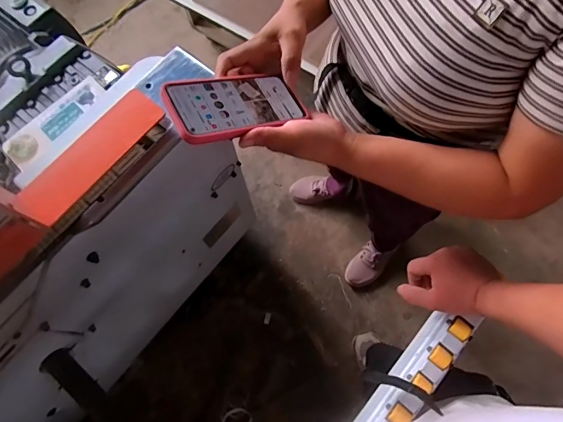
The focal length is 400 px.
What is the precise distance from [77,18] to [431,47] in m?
1.882

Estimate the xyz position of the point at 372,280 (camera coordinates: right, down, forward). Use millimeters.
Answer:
(321, 246, 1425)

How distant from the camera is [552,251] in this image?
57.30 inches

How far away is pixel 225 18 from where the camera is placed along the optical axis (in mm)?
1368

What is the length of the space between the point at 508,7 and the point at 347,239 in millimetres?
1159

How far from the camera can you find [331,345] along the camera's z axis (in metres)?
1.383

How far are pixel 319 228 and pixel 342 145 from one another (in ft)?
3.447

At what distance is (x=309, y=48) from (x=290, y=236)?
0.657 metres

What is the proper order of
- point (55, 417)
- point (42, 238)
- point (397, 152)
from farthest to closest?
point (55, 417)
point (42, 238)
point (397, 152)

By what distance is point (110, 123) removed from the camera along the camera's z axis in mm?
662

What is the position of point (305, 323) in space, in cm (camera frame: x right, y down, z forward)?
(8.5, 39.8, 142.2)

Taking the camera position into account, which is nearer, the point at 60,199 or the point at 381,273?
the point at 60,199

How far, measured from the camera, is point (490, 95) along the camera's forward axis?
0.445m

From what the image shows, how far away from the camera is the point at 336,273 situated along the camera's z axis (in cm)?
146.3

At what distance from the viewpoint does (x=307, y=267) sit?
1.481 meters

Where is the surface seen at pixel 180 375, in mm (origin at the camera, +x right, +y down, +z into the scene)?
(-340, 554, 1356)

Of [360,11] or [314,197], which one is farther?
[314,197]

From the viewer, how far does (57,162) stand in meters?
0.644

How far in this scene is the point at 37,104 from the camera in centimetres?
72.7

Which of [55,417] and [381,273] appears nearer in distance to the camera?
[55,417]

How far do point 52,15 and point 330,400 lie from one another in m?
1.299

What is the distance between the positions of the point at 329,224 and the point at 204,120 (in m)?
1.124

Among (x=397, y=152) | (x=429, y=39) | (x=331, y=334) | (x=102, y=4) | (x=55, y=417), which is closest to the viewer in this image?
(x=429, y=39)
